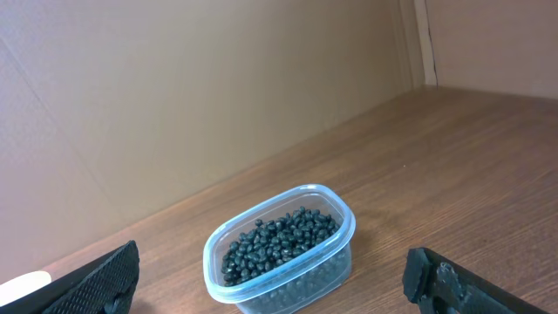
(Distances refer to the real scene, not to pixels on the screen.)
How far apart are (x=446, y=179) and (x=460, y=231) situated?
9.7cm

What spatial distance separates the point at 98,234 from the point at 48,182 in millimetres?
145

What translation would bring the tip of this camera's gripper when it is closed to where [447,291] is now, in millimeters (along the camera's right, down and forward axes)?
(46, 1, -20)

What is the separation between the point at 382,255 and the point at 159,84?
0.485m

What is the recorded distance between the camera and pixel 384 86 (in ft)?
2.190

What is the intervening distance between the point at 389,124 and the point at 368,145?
0.082 meters

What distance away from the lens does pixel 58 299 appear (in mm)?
61

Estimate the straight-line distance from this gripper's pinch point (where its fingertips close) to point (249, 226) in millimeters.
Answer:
255

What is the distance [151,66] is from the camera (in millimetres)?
532

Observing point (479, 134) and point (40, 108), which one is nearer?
point (479, 134)

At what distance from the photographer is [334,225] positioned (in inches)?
12.27

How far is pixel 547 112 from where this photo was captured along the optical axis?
0.422 meters

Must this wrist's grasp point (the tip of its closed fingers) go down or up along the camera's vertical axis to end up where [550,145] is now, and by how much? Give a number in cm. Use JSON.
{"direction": "up", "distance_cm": 4.9}

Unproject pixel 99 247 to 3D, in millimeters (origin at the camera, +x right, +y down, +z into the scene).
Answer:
(-363, 187, 578)

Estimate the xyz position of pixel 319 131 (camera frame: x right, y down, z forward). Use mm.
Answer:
(102, -59, 661)

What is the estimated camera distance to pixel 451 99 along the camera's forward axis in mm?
571

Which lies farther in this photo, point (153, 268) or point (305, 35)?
point (305, 35)

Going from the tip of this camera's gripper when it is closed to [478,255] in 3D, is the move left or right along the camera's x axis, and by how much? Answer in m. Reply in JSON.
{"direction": "right", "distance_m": 0.195}

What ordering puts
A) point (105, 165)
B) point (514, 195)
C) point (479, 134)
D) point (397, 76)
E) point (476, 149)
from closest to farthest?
point (514, 195)
point (476, 149)
point (479, 134)
point (105, 165)
point (397, 76)

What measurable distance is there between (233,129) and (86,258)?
15.35 inches

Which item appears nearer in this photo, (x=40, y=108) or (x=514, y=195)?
(x=514, y=195)

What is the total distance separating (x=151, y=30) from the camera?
513 mm

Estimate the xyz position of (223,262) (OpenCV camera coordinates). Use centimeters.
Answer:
(-5.8, 11.8, 31.3)

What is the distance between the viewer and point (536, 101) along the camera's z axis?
454 millimetres

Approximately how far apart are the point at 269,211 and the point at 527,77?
1.626 ft

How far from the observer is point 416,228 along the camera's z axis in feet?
1.065

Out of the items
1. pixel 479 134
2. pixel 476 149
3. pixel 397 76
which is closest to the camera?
pixel 476 149
